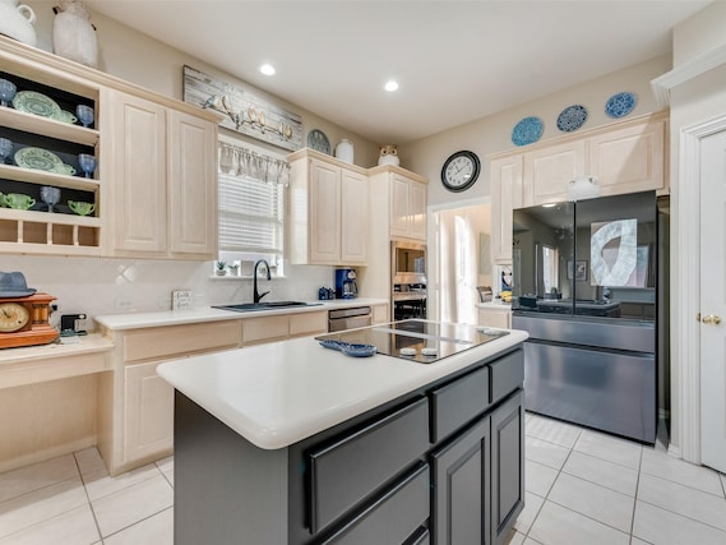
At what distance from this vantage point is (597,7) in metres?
2.50

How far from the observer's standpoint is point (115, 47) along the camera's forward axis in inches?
98.8

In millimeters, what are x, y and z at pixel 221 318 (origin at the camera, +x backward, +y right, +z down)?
(-2392, -1014, 327)

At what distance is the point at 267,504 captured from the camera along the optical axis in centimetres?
74

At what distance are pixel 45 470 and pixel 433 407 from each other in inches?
101

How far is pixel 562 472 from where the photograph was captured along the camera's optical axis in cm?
218

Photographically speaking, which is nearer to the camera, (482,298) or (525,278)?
(525,278)

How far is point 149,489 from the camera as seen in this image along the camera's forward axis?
75.3 inches

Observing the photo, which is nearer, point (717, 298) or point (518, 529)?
point (518, 529)

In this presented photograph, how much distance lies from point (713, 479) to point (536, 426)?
0.97 m

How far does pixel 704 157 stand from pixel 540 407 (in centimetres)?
209

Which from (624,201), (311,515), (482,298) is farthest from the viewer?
(482,298)

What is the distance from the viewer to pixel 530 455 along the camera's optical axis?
2.38 metres

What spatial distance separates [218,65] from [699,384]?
440 centimetres

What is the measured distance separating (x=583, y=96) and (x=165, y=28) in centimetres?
383

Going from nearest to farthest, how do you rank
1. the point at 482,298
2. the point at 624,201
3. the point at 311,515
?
1. the point at 311,515
2. the point at 624,201
3. the point at 482,298

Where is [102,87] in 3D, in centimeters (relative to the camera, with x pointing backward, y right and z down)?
(-216, -171, -121)

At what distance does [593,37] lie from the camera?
2.83 m

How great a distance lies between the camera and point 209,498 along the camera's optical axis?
0.94 meters

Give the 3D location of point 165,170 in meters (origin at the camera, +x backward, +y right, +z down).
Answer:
(-2.44, -1.45, -0.75)

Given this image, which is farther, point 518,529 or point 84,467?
point 84,467

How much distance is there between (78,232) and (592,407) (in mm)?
3911

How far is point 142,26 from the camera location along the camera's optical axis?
257 cm
